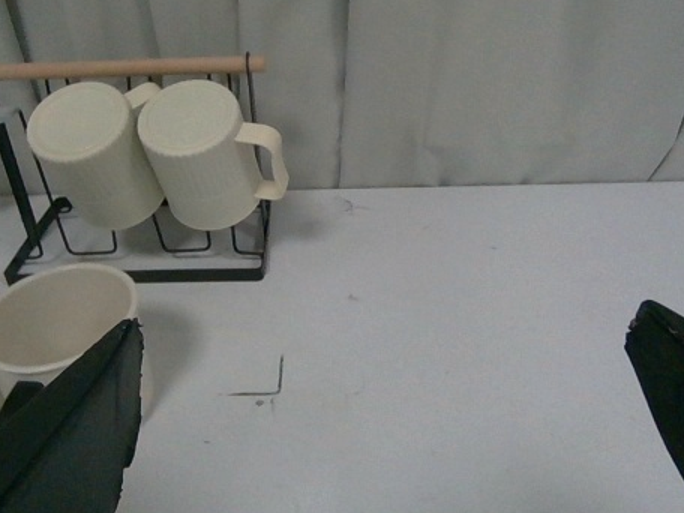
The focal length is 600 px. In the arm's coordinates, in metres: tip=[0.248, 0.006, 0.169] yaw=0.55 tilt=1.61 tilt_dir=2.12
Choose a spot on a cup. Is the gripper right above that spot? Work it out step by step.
Cup: pixel (54, 318)
Spot straight below the gripper: below the picture
Gap right in the picture ≈ -0.194 m
Gap up in the picture ≈ 0.247 m
Picture right, in the arm's axes = (cos(yaw), sin(yaw)) = (cos(0.55), sin(0.55)) = (0.853, 0.523)
Picture up, in the arm's axes = (-sin(yaw), cos(yaw)) = (-0.523, 0.853)
Move = gap right × picture right + gap up × picture up = -0.194 × (0.853, 0.523) + 0.247 × (-0.523, 0.853) = (-0.295, 0.109) m
New position = tip + move = (0.248, 0.006) + (-0.295, 0.109) = (-0.047, 0.115) m
Length of the move = √((-0.295)² + 0.109²) = 0.314 m
Lined up (within 0.02 m)? 0.314 ≥ 0.02, so no
